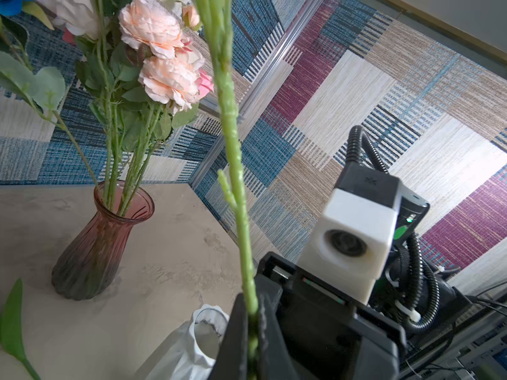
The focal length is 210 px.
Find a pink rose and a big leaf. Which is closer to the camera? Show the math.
Pink rose: at (150, 27), depth ≈ 23.9 cm
Big leaf: at (48, 87), depth ≈ 21.2 cm
Depths: 21.2 < 23.9
Closer to the camera: big leaf
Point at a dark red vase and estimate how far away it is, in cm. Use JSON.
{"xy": [84, 271], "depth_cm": 38.3}
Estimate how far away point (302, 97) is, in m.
0.79
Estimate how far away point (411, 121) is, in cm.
64.6
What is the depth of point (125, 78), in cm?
28.5
